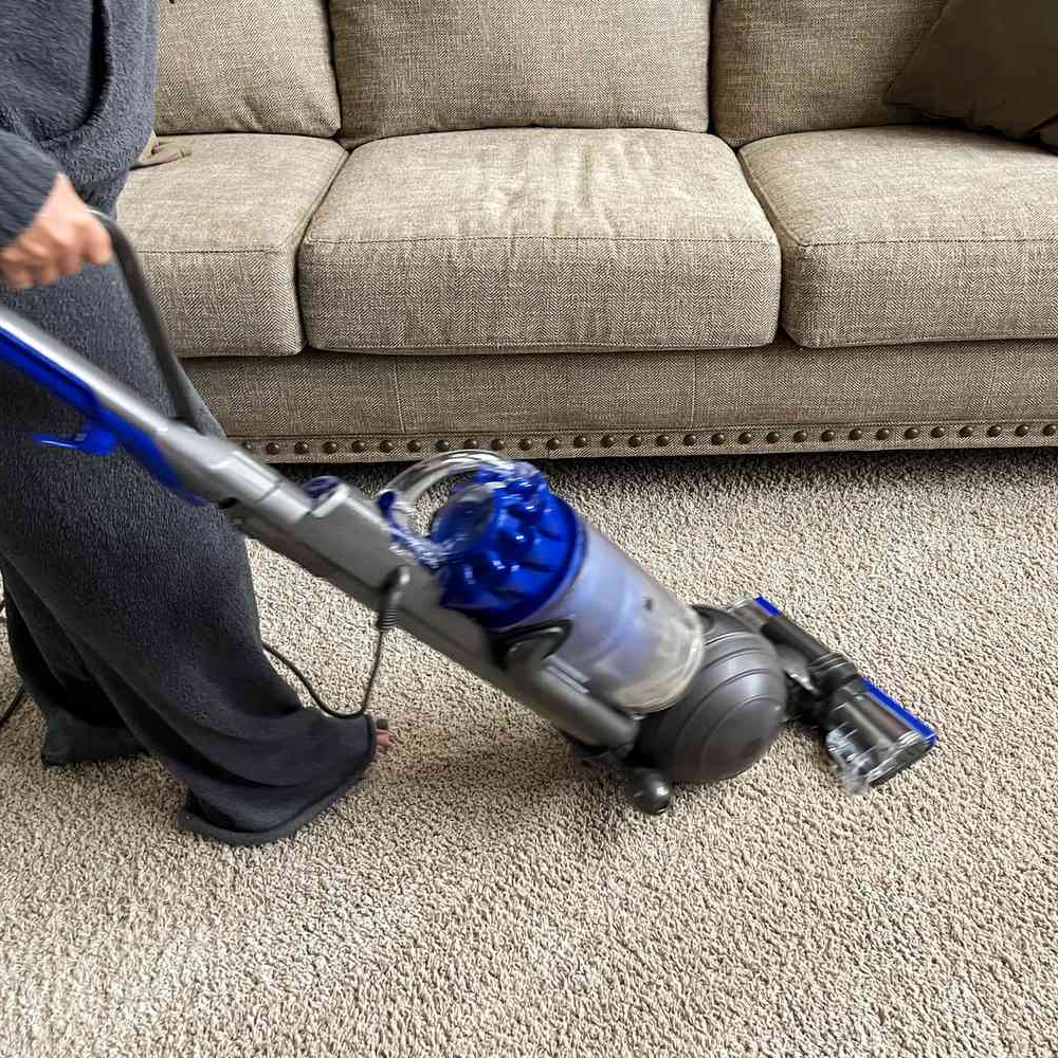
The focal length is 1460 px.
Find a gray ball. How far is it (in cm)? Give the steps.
Pixel: (718, 708)
Endpoints: (674, 781), (762, 636)
Span in the image = sqrt((762 - 674)**2 + (781 - 636)**2) = 170 px
True span ~ 17.7 cm
Depth = focal length * true span / span in the image = 1460 * 17.7 / 170 = 152.0 cm
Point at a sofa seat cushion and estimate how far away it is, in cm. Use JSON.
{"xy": [1038, 241], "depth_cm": 192.4}
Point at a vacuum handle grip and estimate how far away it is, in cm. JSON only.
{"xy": [143, 308], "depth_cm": 118.3}
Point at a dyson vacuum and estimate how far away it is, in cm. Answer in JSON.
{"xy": [480, 575], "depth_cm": 128.6}
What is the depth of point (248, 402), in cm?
203.1
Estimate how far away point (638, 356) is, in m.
2.017
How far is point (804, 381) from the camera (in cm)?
205.4
